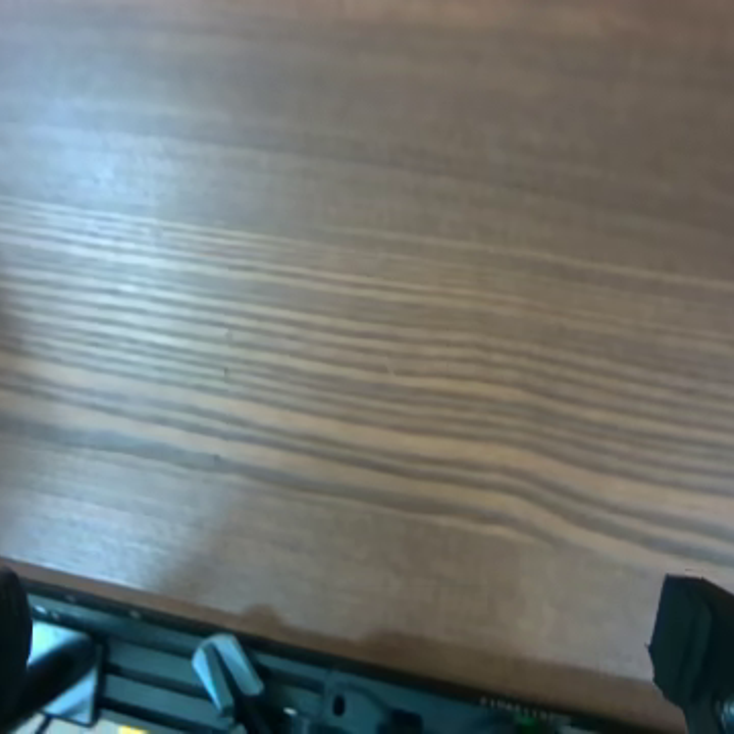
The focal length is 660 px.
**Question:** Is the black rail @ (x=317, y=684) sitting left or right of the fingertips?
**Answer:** To bring the tool in line with the black rail @ (x=317, y=684), nudge it left.

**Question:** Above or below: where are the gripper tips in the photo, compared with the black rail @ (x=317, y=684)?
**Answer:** The gripper tips appear above the black rail @ (x=317, y=684) in the photo.

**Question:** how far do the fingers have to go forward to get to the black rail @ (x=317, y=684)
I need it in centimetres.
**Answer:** The approach depth from the fingertips to the black rail @ (x=317, y=684) is about 17.3 centimetres.

